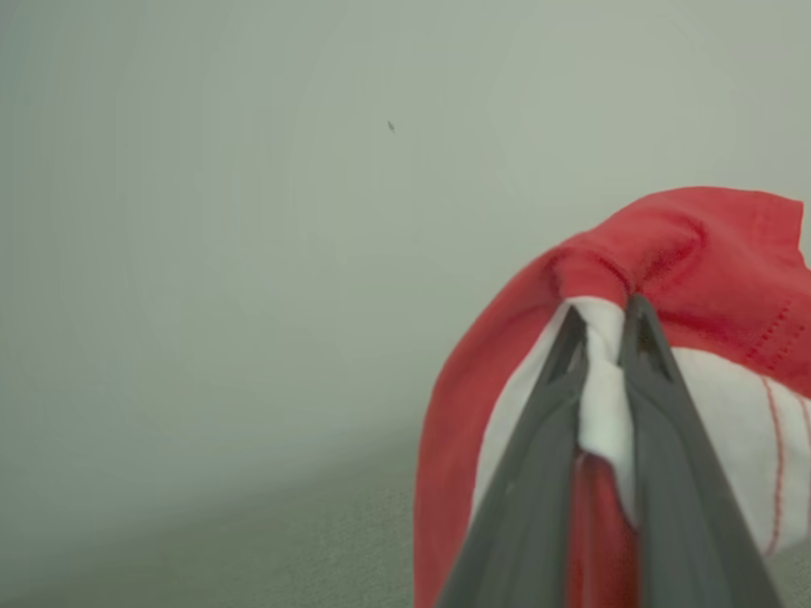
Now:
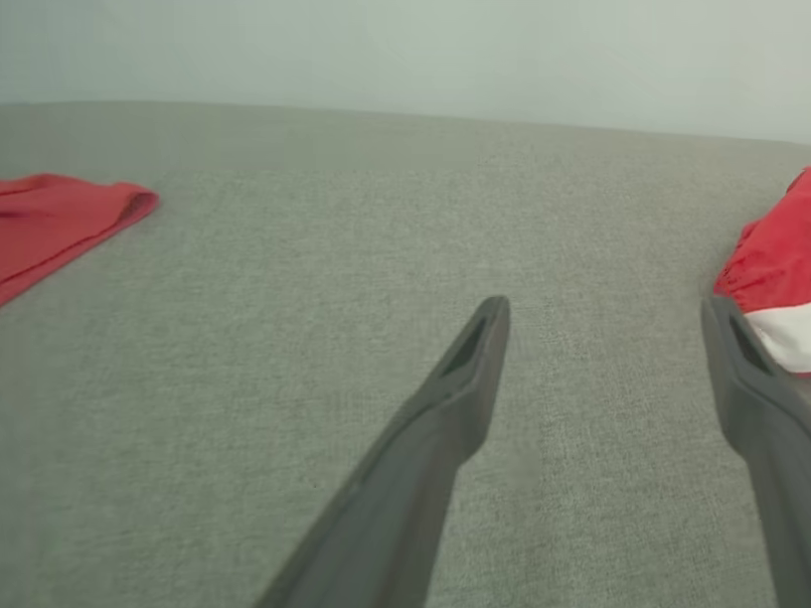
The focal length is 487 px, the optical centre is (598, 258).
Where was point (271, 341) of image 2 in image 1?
out of view
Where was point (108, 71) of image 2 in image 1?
[74, 509]
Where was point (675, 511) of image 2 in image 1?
out of view
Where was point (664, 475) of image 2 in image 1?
out of view
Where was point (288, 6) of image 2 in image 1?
[227, 401]
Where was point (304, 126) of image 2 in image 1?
[240, 590]
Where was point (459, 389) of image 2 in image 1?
moved
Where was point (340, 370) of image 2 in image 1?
out of view
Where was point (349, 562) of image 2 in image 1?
on the gripper
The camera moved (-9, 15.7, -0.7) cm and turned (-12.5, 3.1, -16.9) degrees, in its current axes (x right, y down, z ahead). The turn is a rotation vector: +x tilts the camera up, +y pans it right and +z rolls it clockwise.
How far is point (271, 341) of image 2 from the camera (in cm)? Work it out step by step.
Match in image 1: out of view, so can't triangulate
Estimated depth: about 19.6 cm
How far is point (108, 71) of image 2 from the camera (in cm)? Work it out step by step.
Match in image 1: (74, 509)
Lens distortion: too large to triangulate
Estimated depth: about 41.7 cm
